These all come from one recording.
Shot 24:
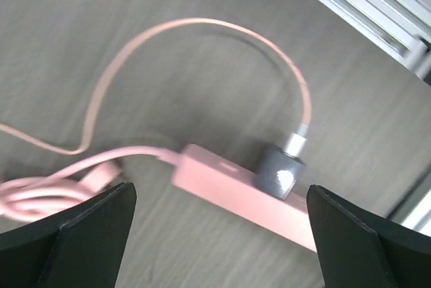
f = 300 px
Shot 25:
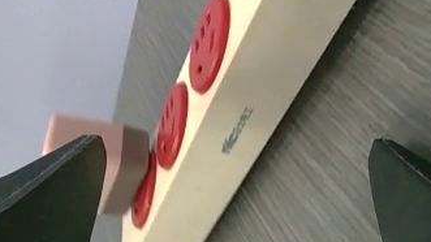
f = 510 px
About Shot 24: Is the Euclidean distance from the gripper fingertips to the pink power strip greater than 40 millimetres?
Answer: Yep
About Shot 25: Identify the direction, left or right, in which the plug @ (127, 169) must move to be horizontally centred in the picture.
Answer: right
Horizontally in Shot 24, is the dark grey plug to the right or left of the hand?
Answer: right
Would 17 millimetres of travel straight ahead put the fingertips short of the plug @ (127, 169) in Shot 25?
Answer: Yep
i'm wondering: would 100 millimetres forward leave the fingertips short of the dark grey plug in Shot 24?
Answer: Nope
